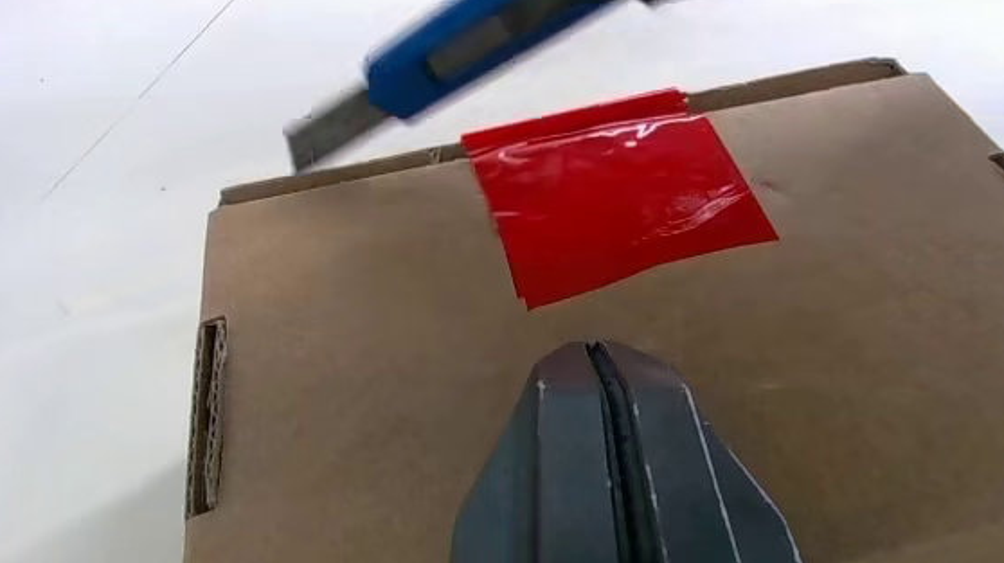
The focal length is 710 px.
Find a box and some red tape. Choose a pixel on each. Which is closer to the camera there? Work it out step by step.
Box: at (904, 360), depth ≈ 10.8 cm
Red tape: at (603, 193), depth ≈ 14.1 cm
Comparison: 10.8 < 14.1
Closer: box
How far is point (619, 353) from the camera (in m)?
0.085
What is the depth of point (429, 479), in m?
0.101
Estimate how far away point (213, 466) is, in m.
0.104
